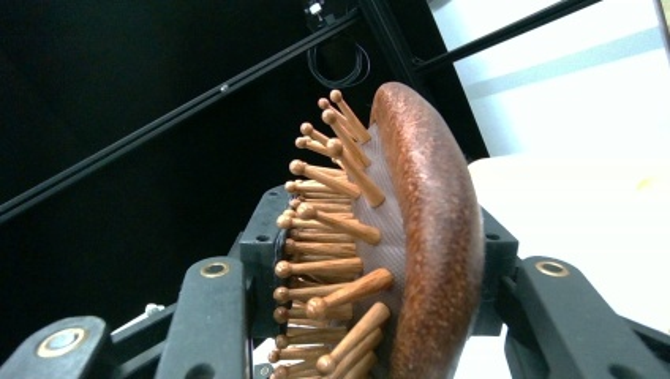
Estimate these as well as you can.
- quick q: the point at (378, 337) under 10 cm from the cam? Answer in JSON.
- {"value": true}
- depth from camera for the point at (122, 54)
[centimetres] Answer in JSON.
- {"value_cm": 107}
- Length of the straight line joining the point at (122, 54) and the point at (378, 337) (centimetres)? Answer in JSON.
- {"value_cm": 129}
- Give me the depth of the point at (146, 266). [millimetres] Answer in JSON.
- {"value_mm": 1132}
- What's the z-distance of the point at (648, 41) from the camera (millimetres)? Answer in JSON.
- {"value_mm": 1073}
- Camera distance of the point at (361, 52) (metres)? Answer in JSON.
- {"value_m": 1.47}
